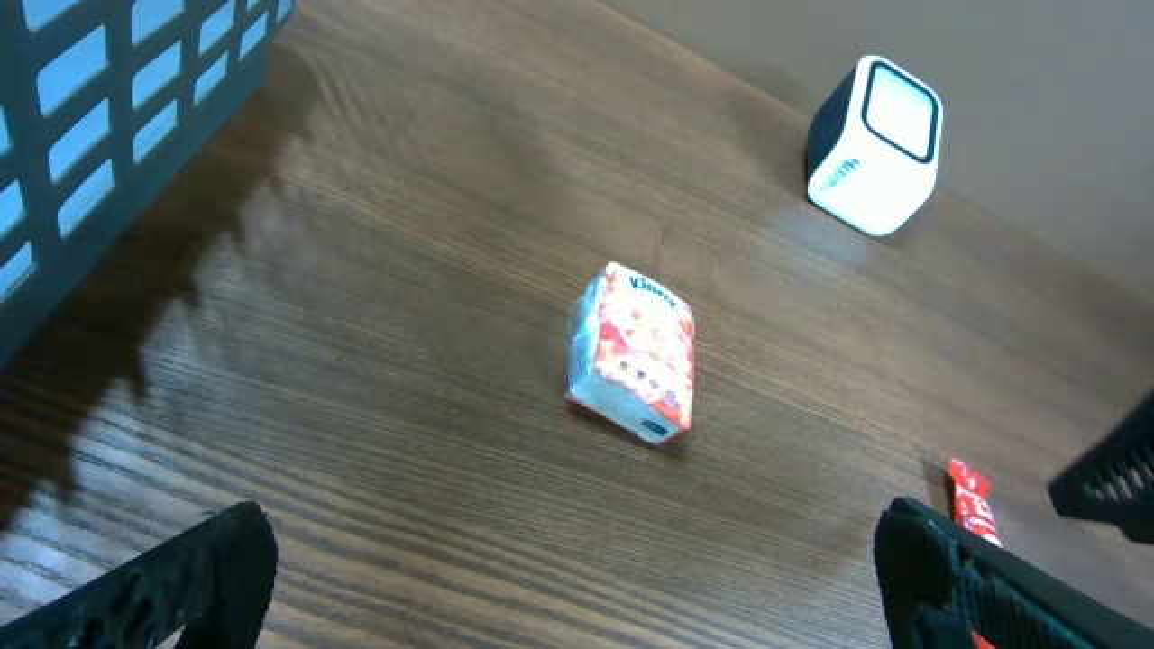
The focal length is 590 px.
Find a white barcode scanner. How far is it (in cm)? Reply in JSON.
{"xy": [875, 128], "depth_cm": 45.0}
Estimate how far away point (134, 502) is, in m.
0.177
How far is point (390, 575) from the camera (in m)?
0.195
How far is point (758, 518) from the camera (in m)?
0.272
